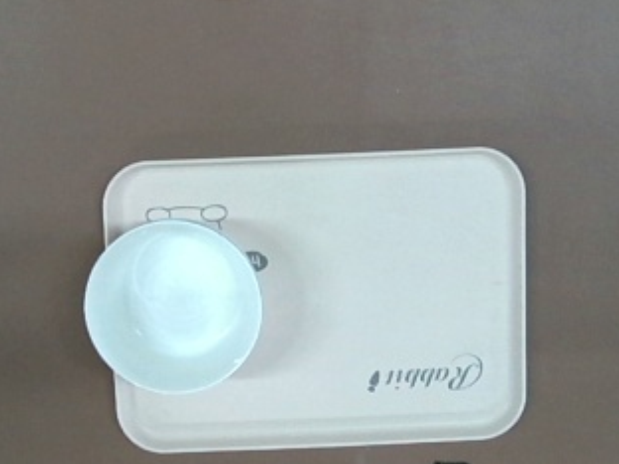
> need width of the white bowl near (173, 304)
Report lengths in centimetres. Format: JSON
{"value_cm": 12.0}
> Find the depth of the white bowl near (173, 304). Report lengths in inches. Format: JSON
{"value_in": 21.9}
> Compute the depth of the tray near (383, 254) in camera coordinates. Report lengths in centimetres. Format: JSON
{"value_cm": 56.6}
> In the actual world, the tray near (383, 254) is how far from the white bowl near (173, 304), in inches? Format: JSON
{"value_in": 6.2}
